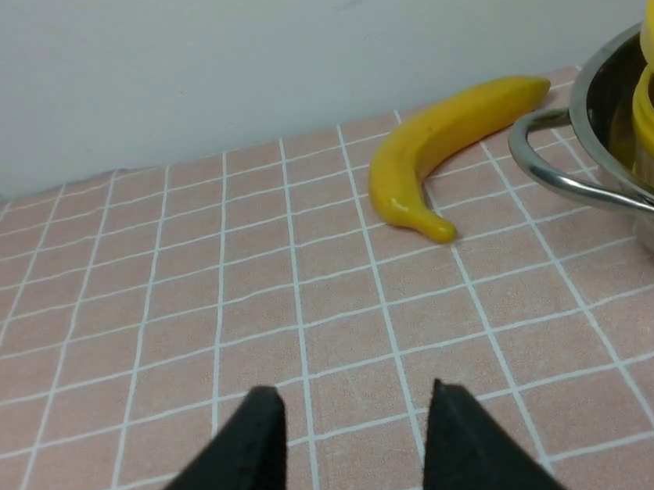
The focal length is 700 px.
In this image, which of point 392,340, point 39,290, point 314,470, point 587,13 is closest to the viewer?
point 314,470

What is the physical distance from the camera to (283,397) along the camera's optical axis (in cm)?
32.8

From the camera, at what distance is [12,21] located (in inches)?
18.85

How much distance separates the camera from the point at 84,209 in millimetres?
518

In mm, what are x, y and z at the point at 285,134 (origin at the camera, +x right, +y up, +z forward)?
(-31, 84, 542)

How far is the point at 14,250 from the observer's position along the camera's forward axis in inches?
19.40

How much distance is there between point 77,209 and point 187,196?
8.6 centimetres

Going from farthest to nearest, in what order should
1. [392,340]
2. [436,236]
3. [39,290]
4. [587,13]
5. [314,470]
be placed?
[587,13] → [39,290] → [436,236] → [392,340] → [314,470]

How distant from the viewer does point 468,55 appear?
0.515 m

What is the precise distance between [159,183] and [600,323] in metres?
0.331

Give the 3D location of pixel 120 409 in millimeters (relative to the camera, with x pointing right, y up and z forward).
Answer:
(-101, -81, 347)

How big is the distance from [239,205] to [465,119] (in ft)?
0.518

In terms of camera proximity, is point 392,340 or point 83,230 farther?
point 83,230

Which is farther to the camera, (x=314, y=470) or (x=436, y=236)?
(x=436, y=236)

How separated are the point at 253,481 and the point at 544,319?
0.884 feet

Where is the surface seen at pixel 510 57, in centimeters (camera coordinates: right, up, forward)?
(13.4, 13.7, 51.8)

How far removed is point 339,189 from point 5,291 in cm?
22.2

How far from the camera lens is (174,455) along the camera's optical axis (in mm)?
315

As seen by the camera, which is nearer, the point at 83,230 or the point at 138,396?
the point at 138,396

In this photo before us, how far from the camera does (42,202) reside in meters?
0.542

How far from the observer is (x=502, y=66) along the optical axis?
521 millimetres

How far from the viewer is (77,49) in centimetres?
49.3

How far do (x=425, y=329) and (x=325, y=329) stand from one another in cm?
5.2
